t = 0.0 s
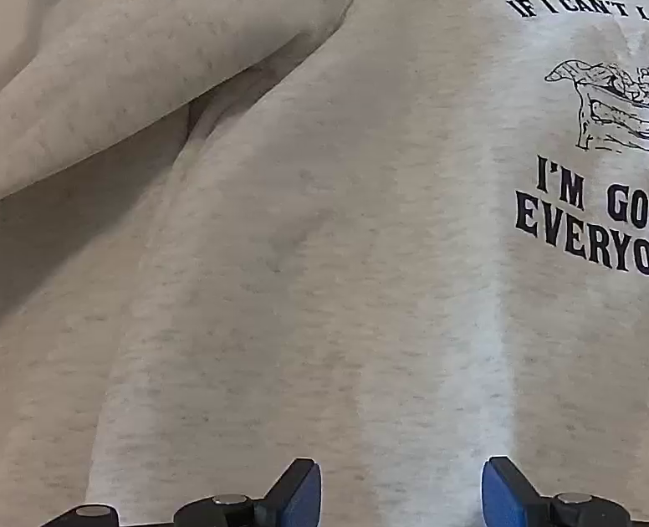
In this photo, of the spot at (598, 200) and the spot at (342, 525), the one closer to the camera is the spot at (342, 525).
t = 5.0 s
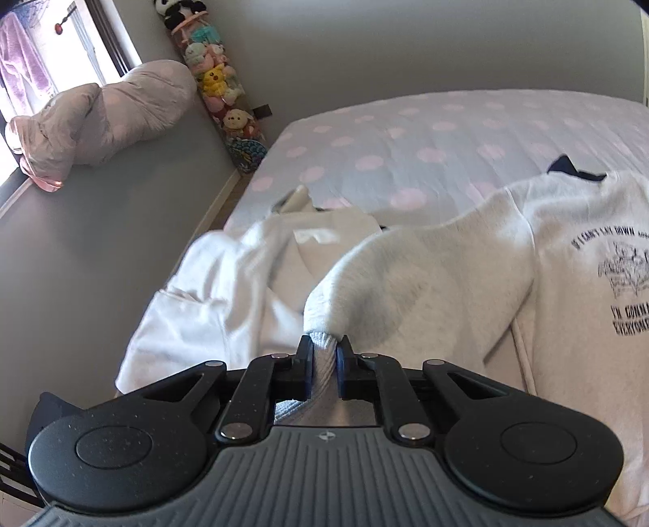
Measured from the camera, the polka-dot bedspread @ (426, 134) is 69 cm away.
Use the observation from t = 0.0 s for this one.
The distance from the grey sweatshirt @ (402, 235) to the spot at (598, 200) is 9 cm.
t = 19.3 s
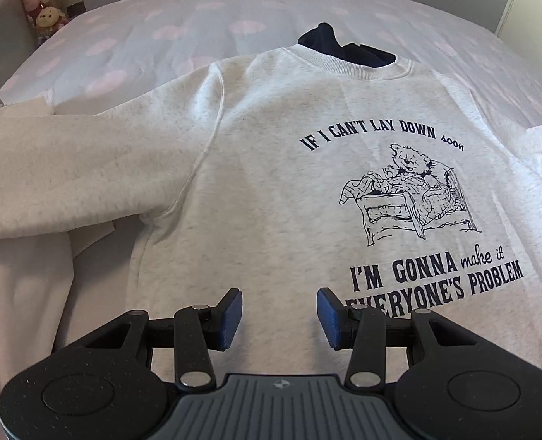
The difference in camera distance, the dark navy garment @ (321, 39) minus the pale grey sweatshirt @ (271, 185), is 9 cm.
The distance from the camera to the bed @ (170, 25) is 46 cm.
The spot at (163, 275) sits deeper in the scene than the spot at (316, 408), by 15 cm.
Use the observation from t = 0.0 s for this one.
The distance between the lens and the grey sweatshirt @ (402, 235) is 24 cm.
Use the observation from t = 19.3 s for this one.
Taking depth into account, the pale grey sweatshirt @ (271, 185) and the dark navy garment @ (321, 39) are 25 cm apart.
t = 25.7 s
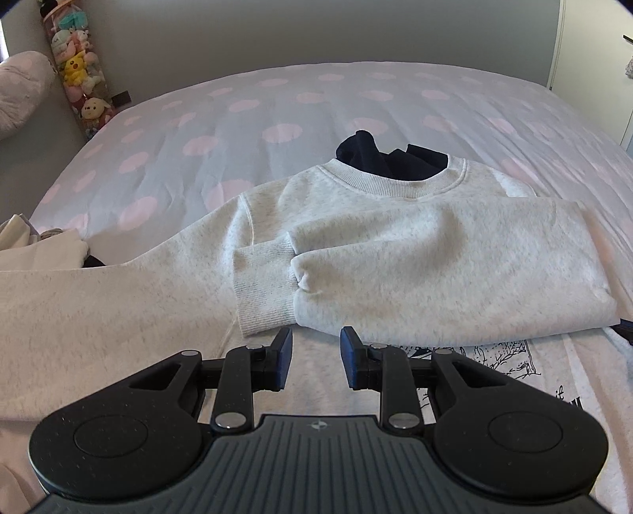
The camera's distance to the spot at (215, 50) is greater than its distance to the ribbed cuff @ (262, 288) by 102 cm.
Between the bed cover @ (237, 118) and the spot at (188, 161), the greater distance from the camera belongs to the bed cover @ (237, 118).
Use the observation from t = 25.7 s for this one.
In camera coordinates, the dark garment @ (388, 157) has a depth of 33 cm.
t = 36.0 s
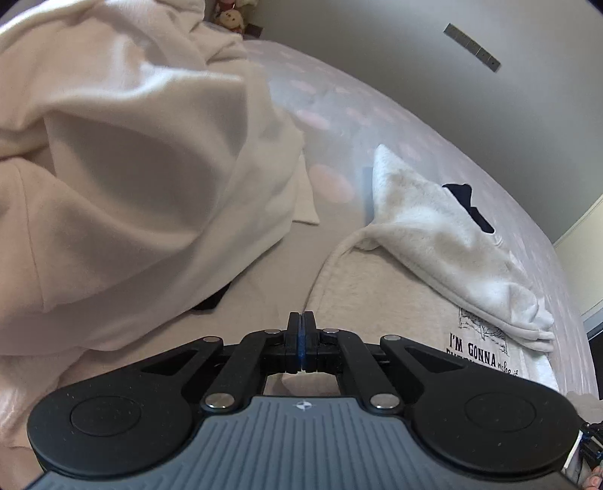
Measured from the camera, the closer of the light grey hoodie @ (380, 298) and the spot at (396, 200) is the light grey hoodie @ (380, 298).
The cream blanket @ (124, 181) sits 10 cm from the camera.
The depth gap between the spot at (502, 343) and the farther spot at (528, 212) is 134 cm.
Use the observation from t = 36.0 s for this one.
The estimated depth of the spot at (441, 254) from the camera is 34 cm.
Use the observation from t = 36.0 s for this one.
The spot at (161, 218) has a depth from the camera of 12 cm.
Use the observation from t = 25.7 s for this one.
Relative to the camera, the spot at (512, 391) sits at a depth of 6 cm.
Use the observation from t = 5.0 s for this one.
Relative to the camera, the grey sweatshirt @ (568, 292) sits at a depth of 30 cm.
